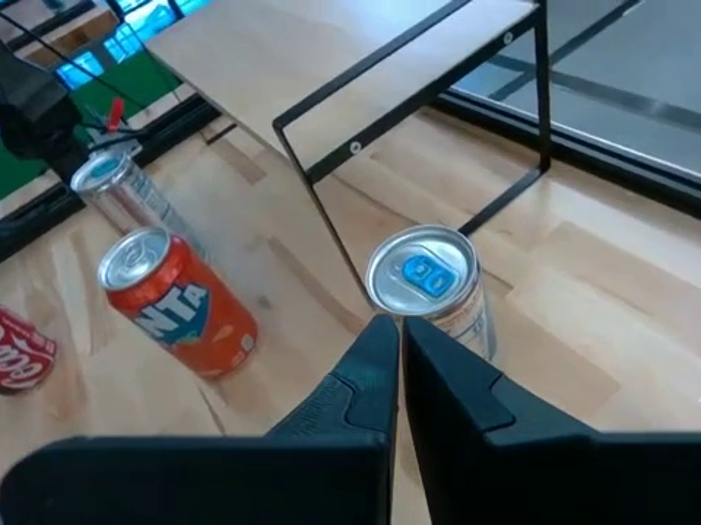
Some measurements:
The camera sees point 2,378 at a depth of forty-three centimetres.
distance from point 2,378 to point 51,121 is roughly thirty-two centimetres
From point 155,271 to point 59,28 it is one hundred fifty-six centimetres.
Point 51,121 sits fifty-nine centimetres from the camera.
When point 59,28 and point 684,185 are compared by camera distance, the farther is point 59,28.
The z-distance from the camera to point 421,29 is twenty-nine centimetres.
